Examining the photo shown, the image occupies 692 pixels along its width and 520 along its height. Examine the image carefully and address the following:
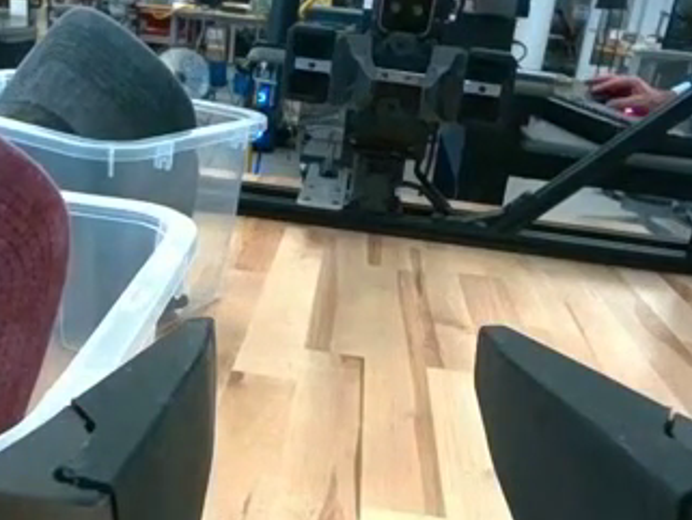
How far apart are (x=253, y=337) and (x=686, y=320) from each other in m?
0.389

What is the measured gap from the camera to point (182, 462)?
0.078 m

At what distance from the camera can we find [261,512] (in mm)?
347

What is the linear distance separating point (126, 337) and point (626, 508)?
16.4cm

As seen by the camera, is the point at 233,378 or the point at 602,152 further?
the point at 602,152

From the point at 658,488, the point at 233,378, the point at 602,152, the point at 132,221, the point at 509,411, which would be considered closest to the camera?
the point at 658,488

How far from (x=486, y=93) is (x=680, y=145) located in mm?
284

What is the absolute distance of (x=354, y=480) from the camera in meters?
0.380

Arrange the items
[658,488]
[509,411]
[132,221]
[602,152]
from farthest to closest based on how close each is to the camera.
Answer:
1. [602,152]
2. [132,221]
3. [509,411]
4. [658,488]

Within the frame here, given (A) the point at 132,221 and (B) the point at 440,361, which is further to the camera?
(B) the point at 440,361

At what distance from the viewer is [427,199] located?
2.666 feet

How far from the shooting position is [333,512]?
355 mm

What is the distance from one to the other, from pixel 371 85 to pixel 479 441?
284 millimetres

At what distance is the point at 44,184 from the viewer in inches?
10.31

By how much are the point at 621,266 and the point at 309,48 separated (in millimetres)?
401

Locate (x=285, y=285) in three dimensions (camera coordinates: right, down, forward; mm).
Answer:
(-52, 21, 587)

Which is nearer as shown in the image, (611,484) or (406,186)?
(611,484)

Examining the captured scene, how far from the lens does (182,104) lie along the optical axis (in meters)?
0.463

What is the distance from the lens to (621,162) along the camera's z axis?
2.403 feet

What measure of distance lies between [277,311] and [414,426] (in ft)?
0.518

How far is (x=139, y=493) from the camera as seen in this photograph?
61mm

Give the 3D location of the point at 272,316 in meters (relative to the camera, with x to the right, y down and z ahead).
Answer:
(-0.057, 0.043, 0.535)

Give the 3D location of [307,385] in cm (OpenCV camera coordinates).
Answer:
(-2.6, 8.0, 45.5)
